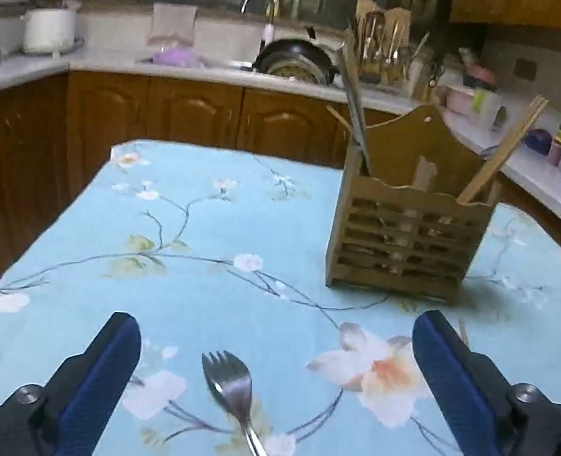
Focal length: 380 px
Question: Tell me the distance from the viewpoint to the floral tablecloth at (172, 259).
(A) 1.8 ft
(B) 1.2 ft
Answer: (B)

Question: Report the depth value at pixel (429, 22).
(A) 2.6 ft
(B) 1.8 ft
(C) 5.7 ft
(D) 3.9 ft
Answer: (C)

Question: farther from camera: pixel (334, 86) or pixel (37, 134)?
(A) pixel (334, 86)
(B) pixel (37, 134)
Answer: (A)

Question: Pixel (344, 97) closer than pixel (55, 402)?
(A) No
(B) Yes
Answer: (A)

